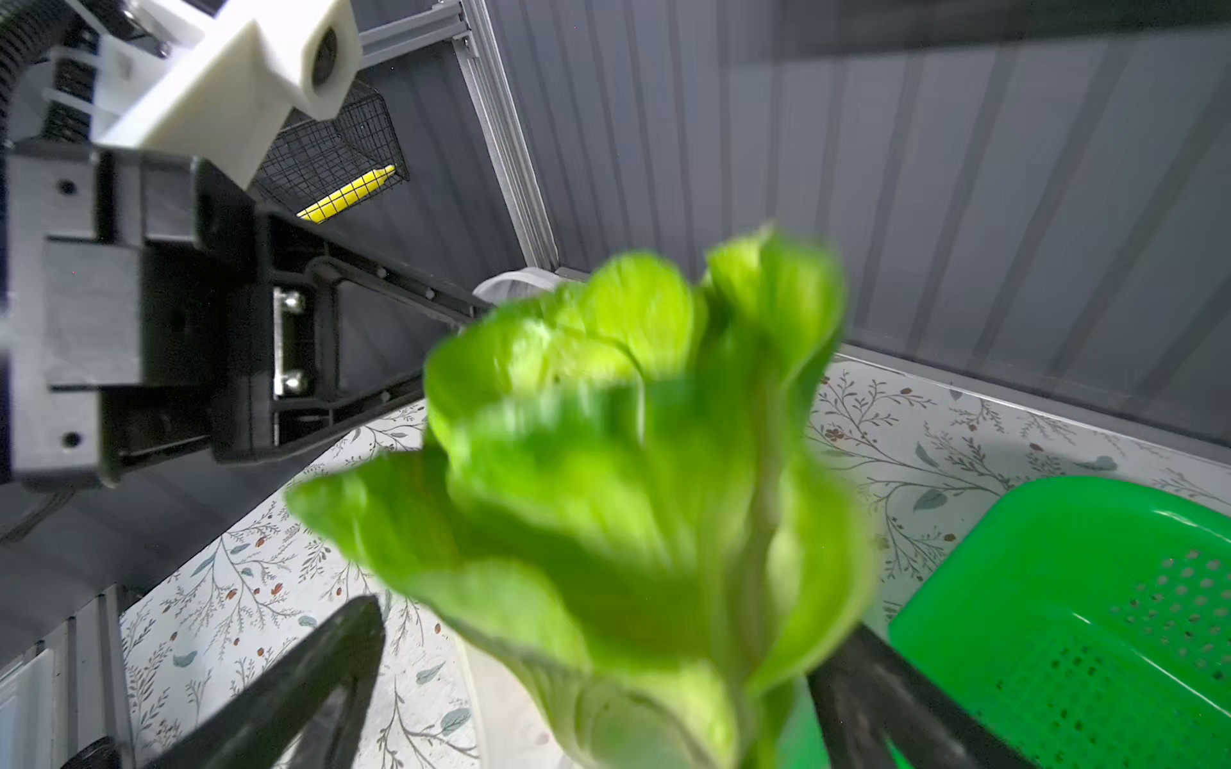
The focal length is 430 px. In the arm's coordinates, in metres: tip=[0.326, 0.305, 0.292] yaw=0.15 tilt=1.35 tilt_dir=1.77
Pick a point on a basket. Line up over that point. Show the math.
Basket: pixel (1066, 626)
Going straight down, the gripper lands: below the picture
Offset right in the picture ≈ 0.272 m
Offset up in the picture ≈ 0.080 m
Picture right, in the arm's axes = (cos(yaw), sin(yaw)) = (cos(0.15), sin(0.15)) = (0.989, 0.149)
Picture up, in the arm's axes = (-sin(yaw), cos(yaw)) = (-0.149, 0.989)
Move = offset right · picture right + offset up · picture up = 0.272 · (0.989, 0.149) + 0.080 · (-0.149, 0.989) = (0.257, 0.120) m
Target = tip + move = (0.326, 0.305) + (0.257, 0.120) = (0.583, 0.425) m
Length of the move = √(0.257² + 0.120²) = 0.284 m
Already lined up (within 0.02 m)? 0.284 ≥ 0.02, so no
